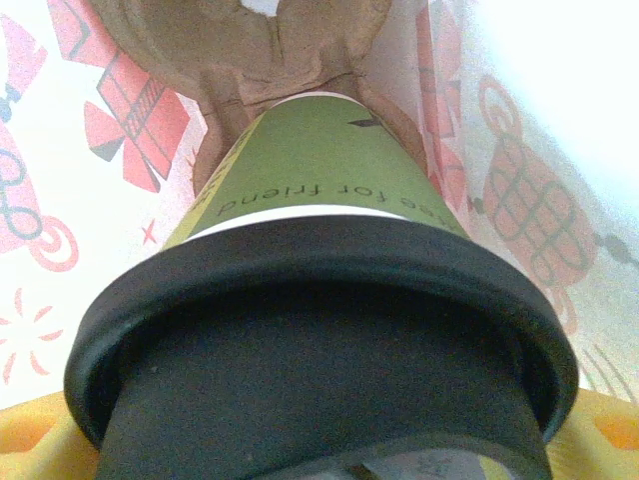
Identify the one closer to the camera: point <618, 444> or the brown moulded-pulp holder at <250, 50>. Point <618, 444>, I think.
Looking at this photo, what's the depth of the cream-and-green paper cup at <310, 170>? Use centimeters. Somewhere near 8.1 centimeters.
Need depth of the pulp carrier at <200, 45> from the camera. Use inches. Looks like 6.5 inches.
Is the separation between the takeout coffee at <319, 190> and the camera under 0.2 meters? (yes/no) Yes.
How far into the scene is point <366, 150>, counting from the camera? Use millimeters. 94 millimeters or so.
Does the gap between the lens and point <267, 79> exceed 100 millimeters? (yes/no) Yes.
